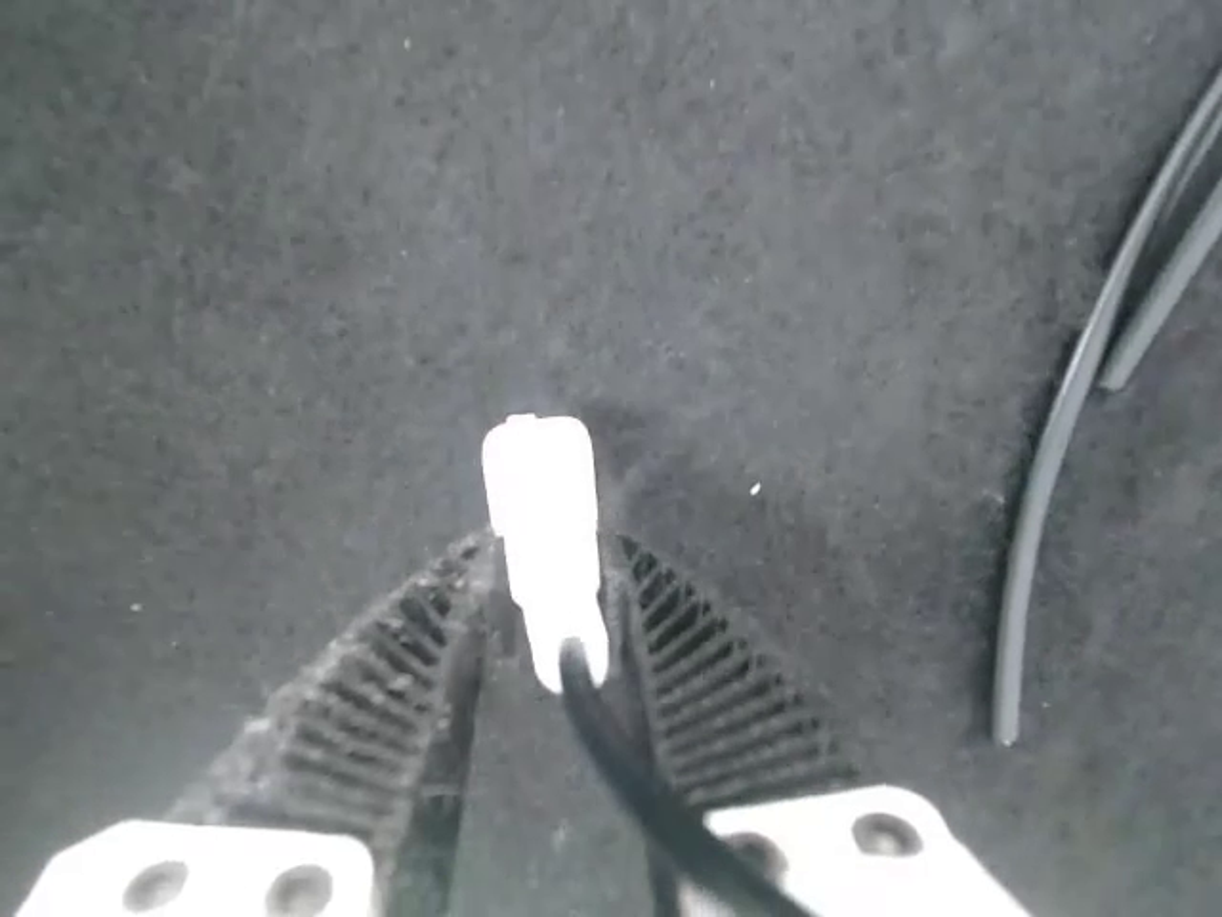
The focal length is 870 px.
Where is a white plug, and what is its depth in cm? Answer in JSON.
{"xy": [537, 457], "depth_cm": 11.9}
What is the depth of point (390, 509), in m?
0.131
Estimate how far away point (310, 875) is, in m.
0.072
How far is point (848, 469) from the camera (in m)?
0.128
